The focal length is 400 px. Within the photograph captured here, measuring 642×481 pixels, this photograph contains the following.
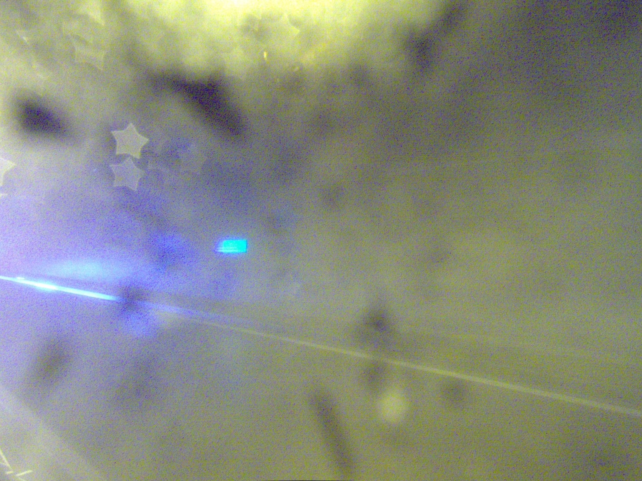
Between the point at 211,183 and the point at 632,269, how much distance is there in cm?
862

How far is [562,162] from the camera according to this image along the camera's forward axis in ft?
17.6

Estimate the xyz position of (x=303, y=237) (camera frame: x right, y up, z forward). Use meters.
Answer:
(-0.36, 0.06, 8.26)

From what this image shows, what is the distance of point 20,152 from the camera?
554 inches

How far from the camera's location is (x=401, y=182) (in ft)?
22.5

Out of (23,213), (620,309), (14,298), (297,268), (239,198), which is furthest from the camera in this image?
(23,213)

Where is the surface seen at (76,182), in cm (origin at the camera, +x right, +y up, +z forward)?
(-974, 226, 1566)

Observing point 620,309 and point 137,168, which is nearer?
point 620,309

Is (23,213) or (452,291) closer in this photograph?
(452,291)

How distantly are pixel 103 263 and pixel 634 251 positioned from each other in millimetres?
15251

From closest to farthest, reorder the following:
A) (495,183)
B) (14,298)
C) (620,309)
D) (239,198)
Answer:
(620,309)
(495,183)
(239,198)
(14,298)

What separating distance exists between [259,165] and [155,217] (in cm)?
508

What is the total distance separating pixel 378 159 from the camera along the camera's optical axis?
7.08m

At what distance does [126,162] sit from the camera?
12.7 metres

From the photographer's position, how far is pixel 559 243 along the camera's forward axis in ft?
17.6

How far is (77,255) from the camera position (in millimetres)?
16364

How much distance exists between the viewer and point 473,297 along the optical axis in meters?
5.96

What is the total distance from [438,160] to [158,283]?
9024mm

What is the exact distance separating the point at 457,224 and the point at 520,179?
1.06 meters

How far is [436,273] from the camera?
6421 millimetres

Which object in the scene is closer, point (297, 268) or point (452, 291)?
point (452, 291)

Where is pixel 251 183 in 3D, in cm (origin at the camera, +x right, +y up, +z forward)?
(-162, 129, 930)

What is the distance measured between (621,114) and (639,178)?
78 centimetres
